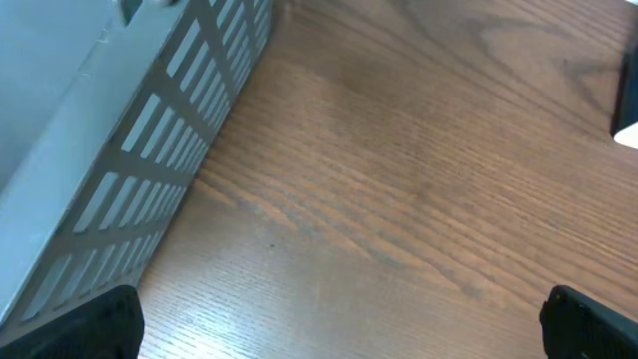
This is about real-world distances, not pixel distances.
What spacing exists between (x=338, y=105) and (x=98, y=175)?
0.866ft

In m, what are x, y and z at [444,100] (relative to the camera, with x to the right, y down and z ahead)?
(0.124, -0.078, 0.400)

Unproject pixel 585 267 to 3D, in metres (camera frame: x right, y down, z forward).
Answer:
(0.258, 0.085, 0.389)

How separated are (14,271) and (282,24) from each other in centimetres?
32.0

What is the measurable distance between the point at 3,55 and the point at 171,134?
0.269 metres

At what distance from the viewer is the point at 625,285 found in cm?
38.9

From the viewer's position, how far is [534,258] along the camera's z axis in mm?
388

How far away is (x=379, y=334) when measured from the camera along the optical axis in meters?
0.376

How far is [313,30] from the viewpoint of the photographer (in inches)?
15.81

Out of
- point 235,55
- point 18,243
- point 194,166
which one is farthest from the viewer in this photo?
point 194,166

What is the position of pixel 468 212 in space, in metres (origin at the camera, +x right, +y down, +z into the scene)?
(0.143, 0.031, 0.390)

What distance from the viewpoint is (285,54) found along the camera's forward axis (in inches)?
15.67

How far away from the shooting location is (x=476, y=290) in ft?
1.257

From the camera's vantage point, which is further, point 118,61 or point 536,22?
point 536,22

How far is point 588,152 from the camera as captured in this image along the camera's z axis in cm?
40.1

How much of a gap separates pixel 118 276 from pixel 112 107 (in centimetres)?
15.8

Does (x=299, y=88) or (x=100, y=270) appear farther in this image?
(x=299, y=88)

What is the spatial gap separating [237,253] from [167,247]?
0.202 feet

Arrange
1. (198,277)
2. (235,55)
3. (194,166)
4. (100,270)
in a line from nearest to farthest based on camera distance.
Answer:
(100,270), (235,55), (194,166), (198,277)

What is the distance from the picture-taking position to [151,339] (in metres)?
0.367

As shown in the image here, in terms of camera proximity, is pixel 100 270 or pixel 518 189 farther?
pixel 518 189

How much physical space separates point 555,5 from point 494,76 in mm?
108

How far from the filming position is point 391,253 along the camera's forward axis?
38.3 centimetres
